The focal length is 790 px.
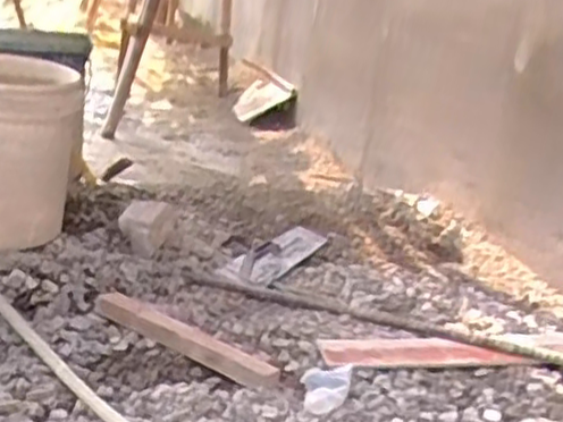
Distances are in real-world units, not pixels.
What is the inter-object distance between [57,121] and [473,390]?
93.5cm

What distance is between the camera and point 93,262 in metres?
1.581

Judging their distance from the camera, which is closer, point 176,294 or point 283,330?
point 283,330

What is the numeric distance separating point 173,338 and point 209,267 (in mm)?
378

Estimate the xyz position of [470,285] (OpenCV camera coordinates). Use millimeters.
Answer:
(439, 173, 1838)

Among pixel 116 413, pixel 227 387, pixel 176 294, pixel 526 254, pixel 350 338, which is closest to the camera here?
pixel 116 413

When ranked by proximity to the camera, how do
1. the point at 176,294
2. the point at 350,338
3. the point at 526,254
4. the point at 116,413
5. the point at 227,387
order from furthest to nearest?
1. the point at 526,254
2. the point at 176,294
3. the point at 350,338
4. the point at 227,387
5. the point at 116,413

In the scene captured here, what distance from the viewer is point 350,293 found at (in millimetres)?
1645

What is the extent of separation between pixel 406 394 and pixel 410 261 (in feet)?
2.244

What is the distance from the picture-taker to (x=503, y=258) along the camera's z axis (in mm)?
2031

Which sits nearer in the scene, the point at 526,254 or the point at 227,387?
the point at 227,387

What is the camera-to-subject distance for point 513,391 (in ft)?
4.261

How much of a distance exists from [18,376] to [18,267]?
1.077ft

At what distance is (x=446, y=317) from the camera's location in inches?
61.63

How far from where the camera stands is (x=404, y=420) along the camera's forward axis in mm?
1156

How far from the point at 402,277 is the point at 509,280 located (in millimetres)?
302

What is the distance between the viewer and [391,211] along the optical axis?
2.087 m

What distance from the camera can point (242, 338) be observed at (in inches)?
56.22

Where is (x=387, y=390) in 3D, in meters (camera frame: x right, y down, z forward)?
(0.169, 0.287, 1.260)

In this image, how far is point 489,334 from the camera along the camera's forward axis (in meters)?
1.505

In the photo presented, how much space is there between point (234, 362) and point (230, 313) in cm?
24.1

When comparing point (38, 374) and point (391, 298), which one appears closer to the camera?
point (38, 374)

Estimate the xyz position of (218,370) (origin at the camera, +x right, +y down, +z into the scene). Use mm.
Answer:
(-104, 264, 1299)
